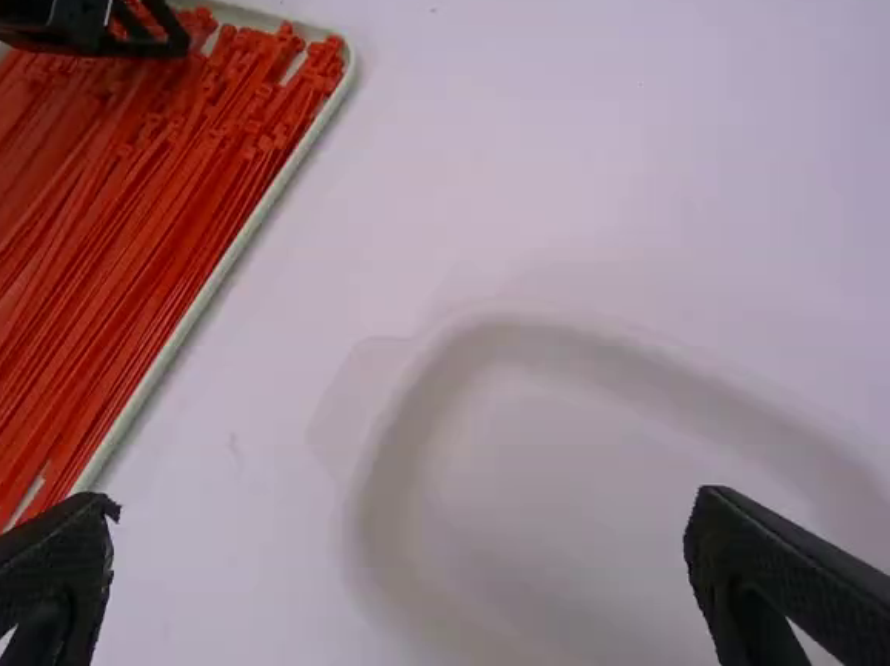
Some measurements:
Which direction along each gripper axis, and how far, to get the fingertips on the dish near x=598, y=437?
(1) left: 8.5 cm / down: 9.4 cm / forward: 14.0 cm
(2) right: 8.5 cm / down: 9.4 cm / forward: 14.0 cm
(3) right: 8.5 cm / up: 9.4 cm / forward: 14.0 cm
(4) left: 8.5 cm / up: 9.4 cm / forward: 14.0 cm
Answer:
(2)
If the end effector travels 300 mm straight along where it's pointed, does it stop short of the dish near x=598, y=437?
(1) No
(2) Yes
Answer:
(1)
